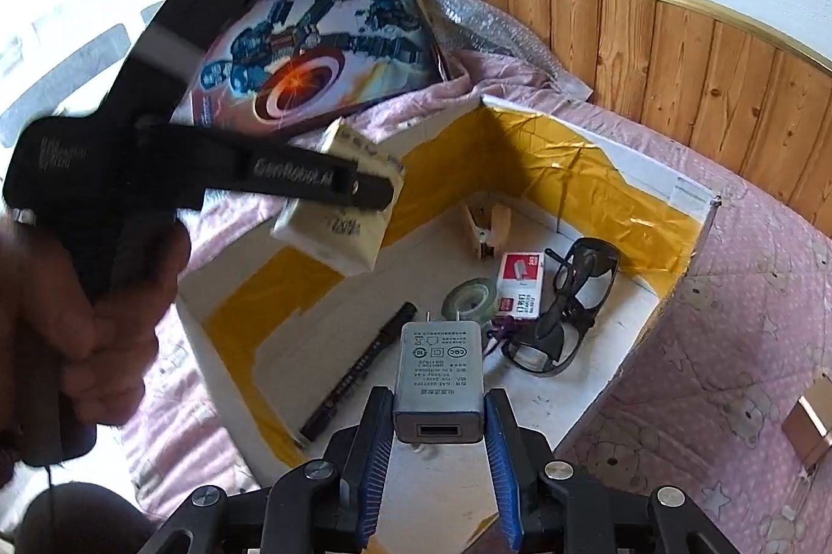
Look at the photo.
**Question:** Quick check: width of the charger (inches)?
**Answer:** 1.1 inches.

**Question:** Distance of the charger from the lens (inches)?
**Answer:** 4.9 inches.

**Question:** Estimate the distance that separates the charger near (441, 370) and the box near (678, 204). In inches, please.
**Answer:** 8.8 inches.

**Question:** What length does the charger have (inches)?
**Answer:** 1.7 inches.

